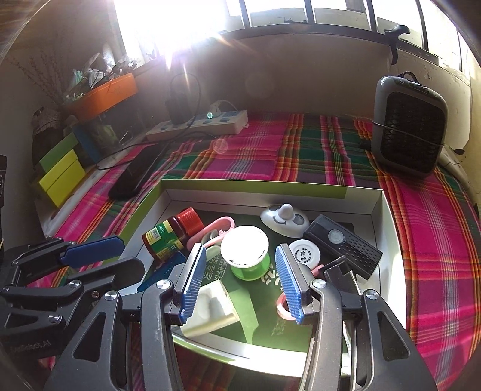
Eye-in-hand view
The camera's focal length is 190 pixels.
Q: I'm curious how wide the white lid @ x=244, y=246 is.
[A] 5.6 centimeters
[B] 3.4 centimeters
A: B
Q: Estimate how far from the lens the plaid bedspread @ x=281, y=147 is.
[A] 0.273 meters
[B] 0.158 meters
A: A
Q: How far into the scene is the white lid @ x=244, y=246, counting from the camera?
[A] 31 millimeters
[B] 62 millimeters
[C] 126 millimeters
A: C
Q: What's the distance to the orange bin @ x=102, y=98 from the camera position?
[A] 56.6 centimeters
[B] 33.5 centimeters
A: B
